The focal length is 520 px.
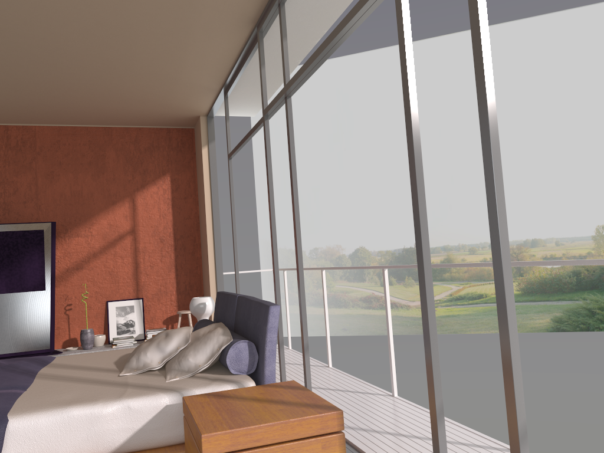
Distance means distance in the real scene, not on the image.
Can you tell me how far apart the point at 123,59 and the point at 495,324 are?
19.8 m

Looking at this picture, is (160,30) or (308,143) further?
(308,143)

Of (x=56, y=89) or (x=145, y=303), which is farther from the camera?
(x=145, y=303)

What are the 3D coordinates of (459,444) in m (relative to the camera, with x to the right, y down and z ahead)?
(0.89, 1.23, 2.95)

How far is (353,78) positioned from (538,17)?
7908mm

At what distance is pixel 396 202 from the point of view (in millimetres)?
22906

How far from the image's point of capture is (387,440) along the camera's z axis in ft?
10.1

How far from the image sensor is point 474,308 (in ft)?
70.9

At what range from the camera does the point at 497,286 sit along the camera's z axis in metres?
1.77

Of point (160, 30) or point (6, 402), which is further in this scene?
point (160, 30)

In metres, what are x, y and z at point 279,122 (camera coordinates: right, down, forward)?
(-1.09, -4.95, 25.01)

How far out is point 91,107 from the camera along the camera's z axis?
6.23 m

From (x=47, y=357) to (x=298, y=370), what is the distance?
2342 mm

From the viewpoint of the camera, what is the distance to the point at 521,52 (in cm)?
2133

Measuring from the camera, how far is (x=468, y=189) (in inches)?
860

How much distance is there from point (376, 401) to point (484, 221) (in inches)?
750

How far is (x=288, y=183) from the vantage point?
24719mm

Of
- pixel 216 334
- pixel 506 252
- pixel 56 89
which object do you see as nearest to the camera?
pixel 506 252

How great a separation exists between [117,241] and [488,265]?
17.5 feet

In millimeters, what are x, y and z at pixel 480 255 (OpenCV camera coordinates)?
(7370, 1206, 21605)

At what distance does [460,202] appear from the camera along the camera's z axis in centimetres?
2195

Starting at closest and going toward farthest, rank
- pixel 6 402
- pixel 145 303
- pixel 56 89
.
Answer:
pixel 6 402, pixel 56 89, pixel 145 303

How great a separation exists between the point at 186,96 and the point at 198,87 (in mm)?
335
